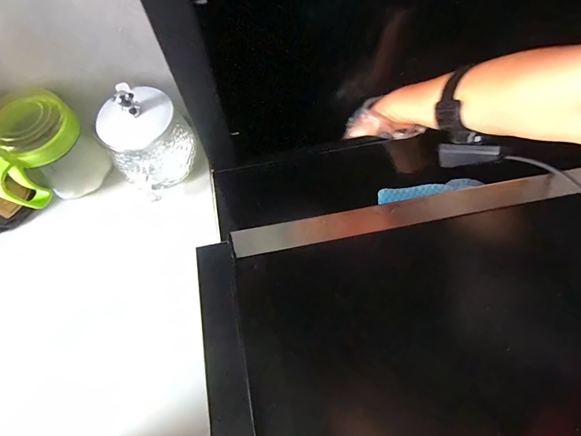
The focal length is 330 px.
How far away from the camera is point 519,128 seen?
12.10 inches

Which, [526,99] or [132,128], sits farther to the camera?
[132,128]

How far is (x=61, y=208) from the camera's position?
1.316 feet

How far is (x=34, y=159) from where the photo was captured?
32.6cm

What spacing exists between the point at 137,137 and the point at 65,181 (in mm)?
112

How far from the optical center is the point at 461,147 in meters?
0.369

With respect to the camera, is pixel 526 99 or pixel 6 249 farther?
pixel 6 249

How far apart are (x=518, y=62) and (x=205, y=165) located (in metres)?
0.340

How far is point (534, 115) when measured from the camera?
0.946ft

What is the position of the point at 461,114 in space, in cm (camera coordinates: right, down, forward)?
(17.7, -10.7, 33.7)

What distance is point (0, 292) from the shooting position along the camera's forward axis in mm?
352

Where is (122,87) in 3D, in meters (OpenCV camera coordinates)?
(-0.183, -0.143, 0.356)

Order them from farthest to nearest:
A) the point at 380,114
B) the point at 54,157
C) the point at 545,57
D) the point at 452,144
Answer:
the point at 380,114 > the point at 452,144 > the point at 54,157 > the point at 545,57

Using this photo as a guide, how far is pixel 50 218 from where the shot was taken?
0.399 m

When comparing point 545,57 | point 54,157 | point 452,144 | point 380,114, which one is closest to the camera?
point 545,57

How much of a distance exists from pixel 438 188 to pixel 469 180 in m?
0.051

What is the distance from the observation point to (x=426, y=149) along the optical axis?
1.414 ft

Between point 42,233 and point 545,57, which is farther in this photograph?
point 42,233

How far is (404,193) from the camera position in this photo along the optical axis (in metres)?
0.349

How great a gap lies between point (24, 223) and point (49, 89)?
16.3 cm

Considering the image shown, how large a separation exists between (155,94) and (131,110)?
37 mm

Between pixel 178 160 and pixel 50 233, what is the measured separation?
0.180 m

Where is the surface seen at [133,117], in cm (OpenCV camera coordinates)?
(-16.4, -10.5, 34.1)
